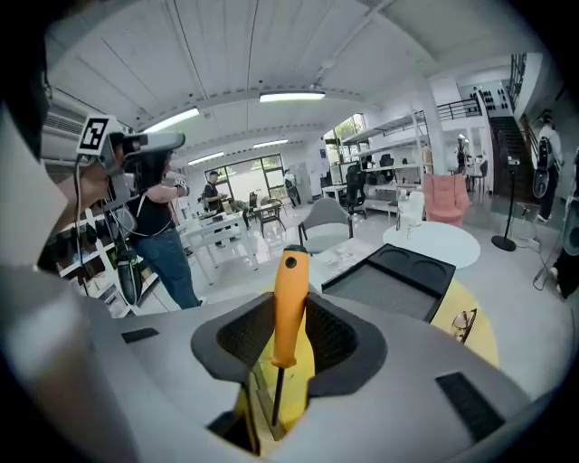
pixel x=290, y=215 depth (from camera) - 449.4 cm
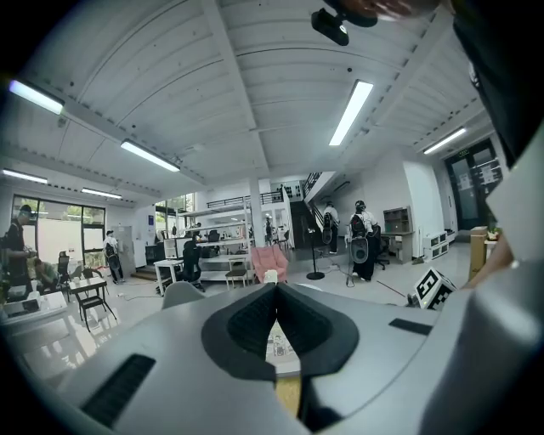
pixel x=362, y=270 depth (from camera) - 222.4 cm
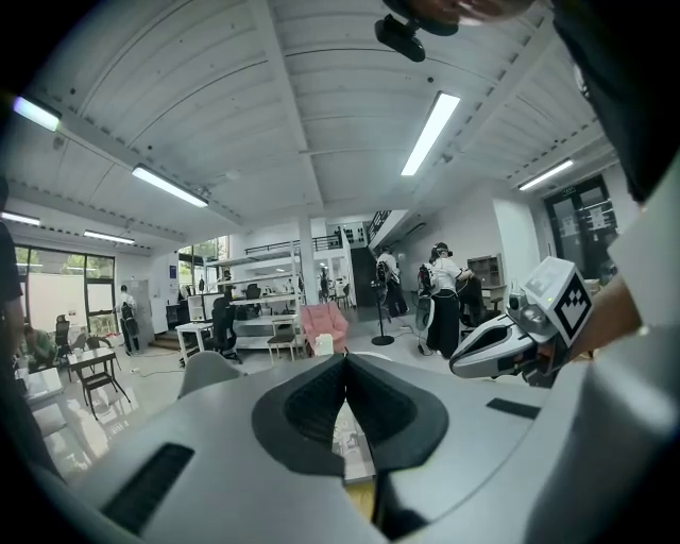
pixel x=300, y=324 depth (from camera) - 263.1 cm
